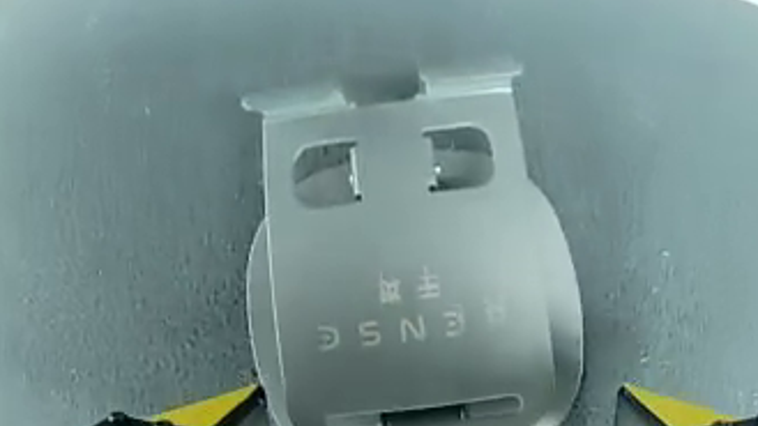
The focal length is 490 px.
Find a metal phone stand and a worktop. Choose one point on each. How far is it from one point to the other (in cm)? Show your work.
Metal phone stand: pixel (411, 302), depth ≈ 10.1 cm
Worktop: pixel (28, 259), depth ≈ 12.3 cm
Offset across the image ≈ 13.7 cm
Depth offset = 12.3 − 10.1 = 2.2 cm
Distance = √(offset across the image² + depth offset²) = √(13.7² + 2.2²) = 13.9 cm
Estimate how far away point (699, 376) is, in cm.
12.3
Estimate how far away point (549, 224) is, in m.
0.126
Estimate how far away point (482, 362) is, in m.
0.100
